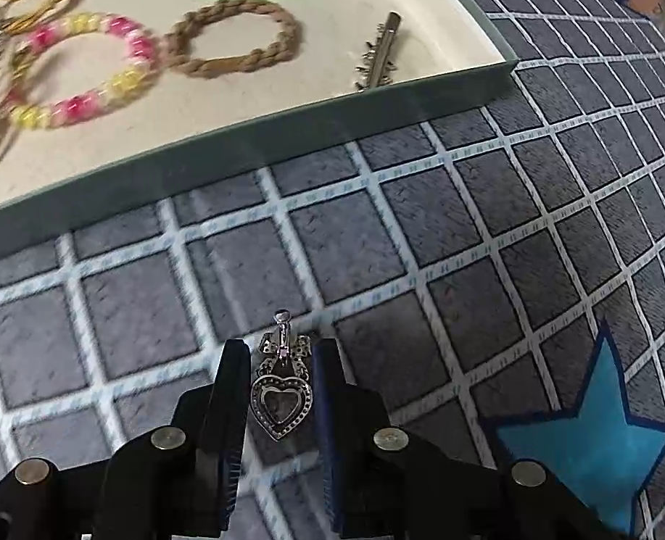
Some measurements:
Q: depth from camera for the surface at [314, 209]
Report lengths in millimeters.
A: Depth: 164 millimeters.
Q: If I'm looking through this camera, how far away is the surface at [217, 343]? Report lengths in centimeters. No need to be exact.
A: Maybe 14 centimeters.
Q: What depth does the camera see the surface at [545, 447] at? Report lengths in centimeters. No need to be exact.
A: Approximately 16 centimeters.
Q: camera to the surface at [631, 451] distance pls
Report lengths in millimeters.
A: 167 millimeters.
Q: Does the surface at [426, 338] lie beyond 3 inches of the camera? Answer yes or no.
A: Yes
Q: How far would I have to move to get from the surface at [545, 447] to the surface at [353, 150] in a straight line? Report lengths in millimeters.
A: Around 145 millimeters.
